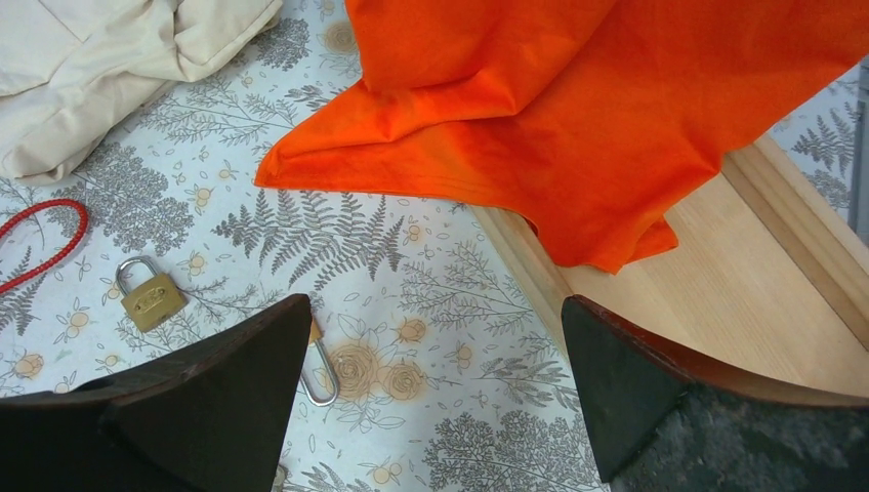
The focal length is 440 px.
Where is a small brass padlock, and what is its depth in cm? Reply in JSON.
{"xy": [155, 299], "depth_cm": 33.3}
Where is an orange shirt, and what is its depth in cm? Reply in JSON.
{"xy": [563, 110], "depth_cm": 38.4}
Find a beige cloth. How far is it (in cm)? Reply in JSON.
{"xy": [94, 53], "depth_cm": 34.8}
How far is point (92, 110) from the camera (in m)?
0.35
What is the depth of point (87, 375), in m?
0.33
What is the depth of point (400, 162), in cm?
38.0
